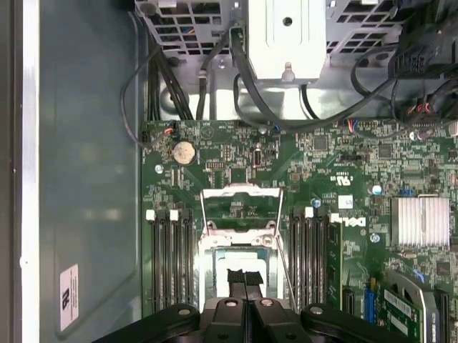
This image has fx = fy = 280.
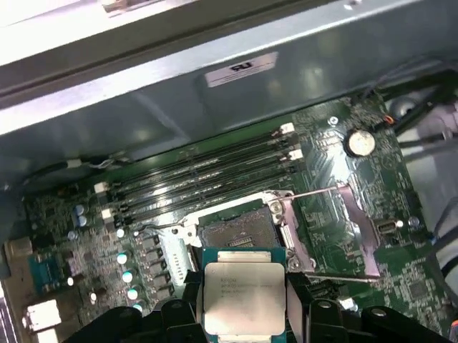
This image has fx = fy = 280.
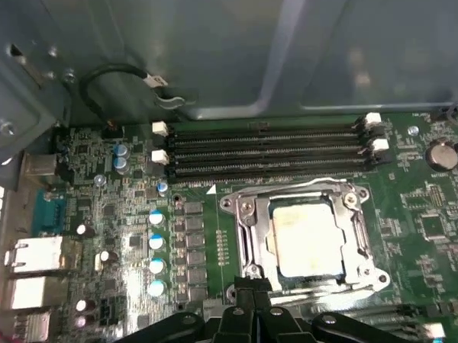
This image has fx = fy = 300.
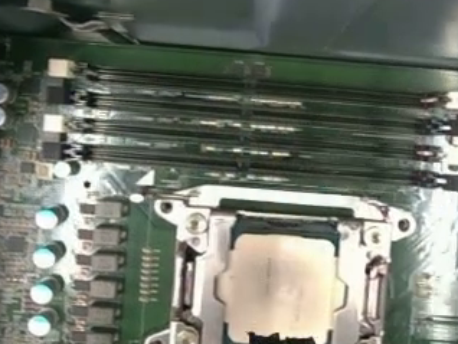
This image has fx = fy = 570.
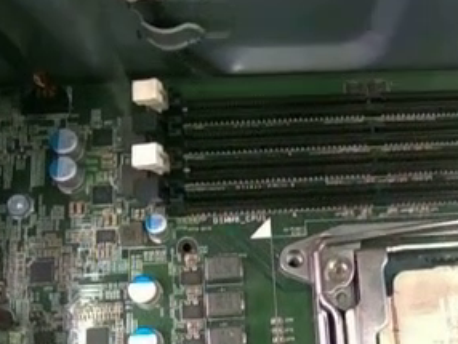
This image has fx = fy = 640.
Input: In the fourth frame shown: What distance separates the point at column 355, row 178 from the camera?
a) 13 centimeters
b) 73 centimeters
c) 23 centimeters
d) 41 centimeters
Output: c) 23 centimeters
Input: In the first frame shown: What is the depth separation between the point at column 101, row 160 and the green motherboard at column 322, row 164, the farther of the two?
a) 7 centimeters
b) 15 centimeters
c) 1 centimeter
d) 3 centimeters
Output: a) 7 centimeters
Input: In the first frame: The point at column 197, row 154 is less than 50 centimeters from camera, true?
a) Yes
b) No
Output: a) Yes
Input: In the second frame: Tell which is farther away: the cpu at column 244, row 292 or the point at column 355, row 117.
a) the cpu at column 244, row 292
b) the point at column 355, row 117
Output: b) the point at column 355, row 117
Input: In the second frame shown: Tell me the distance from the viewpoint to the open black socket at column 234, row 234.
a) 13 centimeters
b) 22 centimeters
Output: b) 22 centimeters
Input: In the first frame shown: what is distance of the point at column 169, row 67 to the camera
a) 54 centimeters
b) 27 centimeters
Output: b) 27 centimeters
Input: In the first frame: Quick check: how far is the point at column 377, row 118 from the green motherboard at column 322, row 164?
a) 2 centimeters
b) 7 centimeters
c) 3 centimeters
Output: b) 7 centimeters
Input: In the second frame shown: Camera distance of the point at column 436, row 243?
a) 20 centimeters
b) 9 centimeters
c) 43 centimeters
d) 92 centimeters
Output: a) 20 centimeters
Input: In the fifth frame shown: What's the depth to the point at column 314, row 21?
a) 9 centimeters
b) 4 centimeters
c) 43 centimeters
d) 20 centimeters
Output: d) 20 centimeters
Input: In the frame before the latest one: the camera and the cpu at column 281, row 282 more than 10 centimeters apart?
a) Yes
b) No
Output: a) Yes
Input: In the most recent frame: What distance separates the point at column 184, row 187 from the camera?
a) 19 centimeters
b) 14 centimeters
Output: a) 19 centimeters
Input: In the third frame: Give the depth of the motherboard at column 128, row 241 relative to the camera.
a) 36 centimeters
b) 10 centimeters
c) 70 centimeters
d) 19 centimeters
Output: d) 19 centimeters
